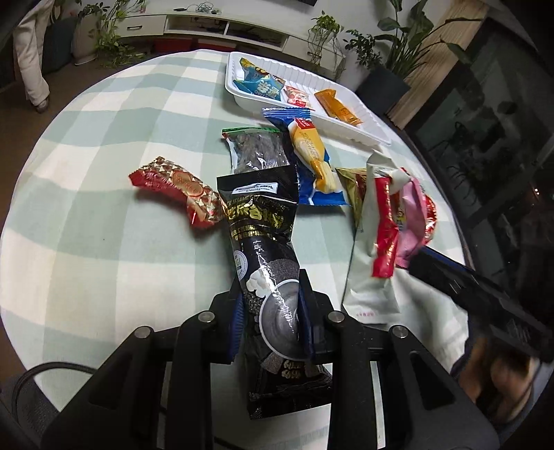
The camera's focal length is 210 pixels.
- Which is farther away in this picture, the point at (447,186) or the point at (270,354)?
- the point at (447,186)
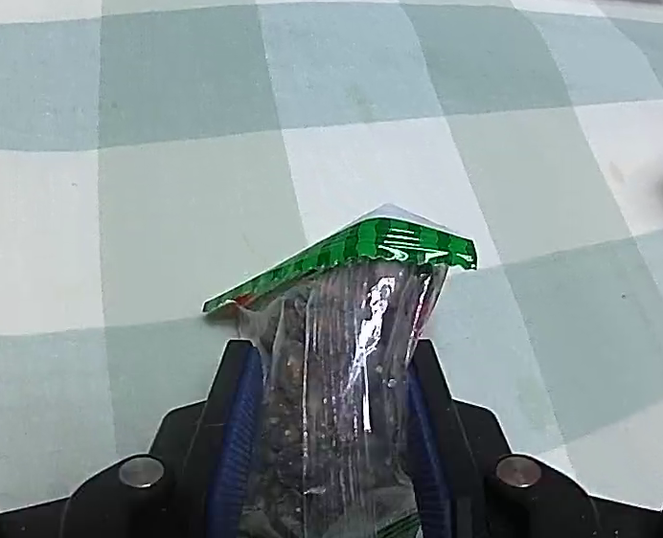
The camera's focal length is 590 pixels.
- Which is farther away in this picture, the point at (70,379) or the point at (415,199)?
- the point at (415,199)
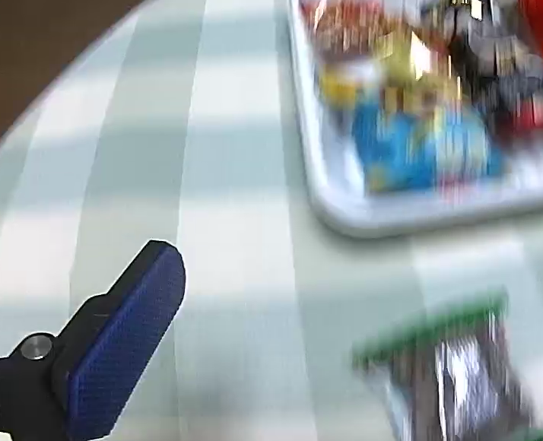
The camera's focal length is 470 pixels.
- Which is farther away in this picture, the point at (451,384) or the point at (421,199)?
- the point at (421,199)
